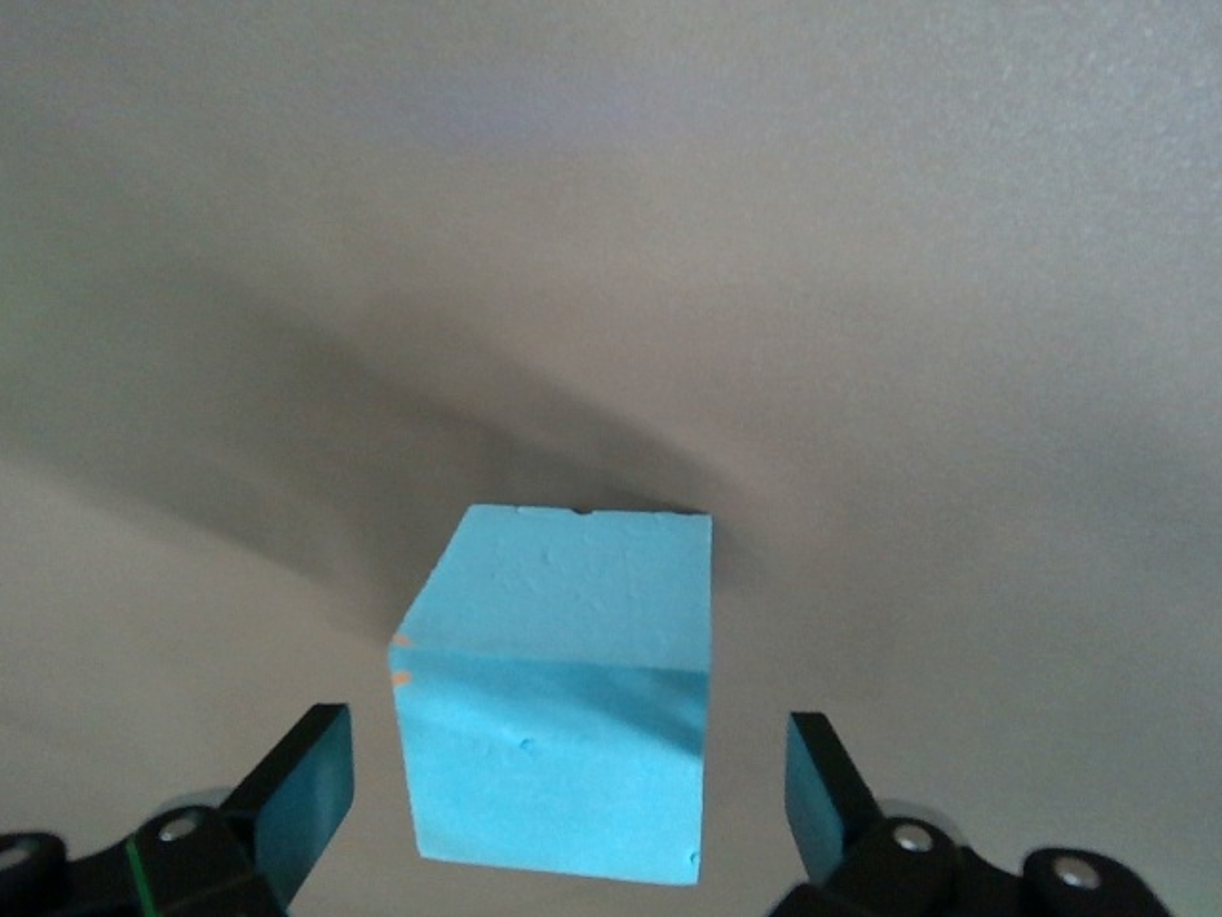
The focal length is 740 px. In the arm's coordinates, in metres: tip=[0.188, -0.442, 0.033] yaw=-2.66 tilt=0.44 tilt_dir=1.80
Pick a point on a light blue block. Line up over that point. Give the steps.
Light blue block: at (556, 698)
Going straight down, the gripper lands at: (570, 746)
Gap right in the image ≈ 0.001 m
Gap up in the image ≈ 0.033 m
Image right, in the arm's axes = (cos(yaw), sin(yaw)) = (cos(-2.66), sin(-2.66)) = (-0.886, -0.463)
Image up, in the arm's axes = (-sin(yaw), cos(yaw)) = (0.463, -0.886)
Move = gap right * image right + gap up * image up = 0.001 * (-0.886, -0.463) + 0.033 * (0.463, -0.886) = (0.014, -0.030) m
Goal = tip + move = (0.188, -0.442) + (0.014, -0.030) = (0.202, -0.472) m
Distance to move = sqrt(0.014^2 + (-0.030)^2) = 0.033 m
Already lined up (within 0.02 m)? 0.033 >= 0.02, so no
